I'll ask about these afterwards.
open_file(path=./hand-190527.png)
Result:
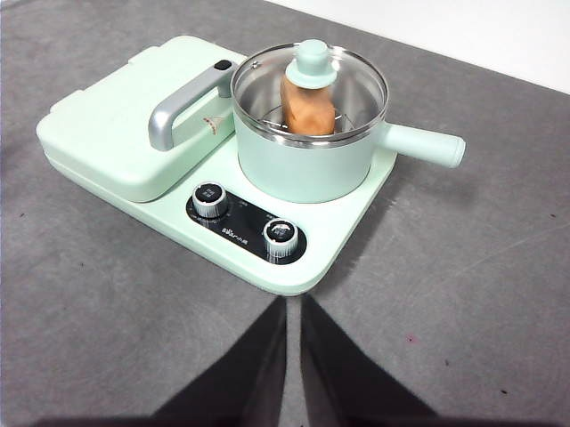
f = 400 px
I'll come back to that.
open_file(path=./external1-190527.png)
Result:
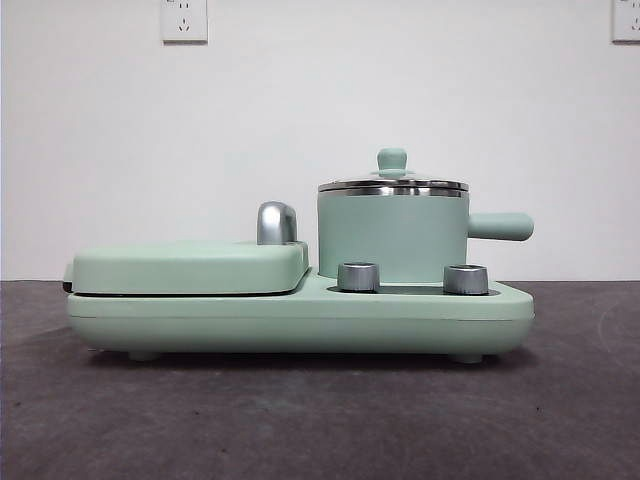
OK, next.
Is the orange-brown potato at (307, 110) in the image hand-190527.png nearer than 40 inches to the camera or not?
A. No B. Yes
B
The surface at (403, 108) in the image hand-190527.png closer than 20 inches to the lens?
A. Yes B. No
B
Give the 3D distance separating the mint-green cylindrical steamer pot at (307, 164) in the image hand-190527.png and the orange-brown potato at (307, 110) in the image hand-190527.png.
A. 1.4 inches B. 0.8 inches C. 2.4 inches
C
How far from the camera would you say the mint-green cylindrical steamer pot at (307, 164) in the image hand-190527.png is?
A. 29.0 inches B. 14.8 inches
B
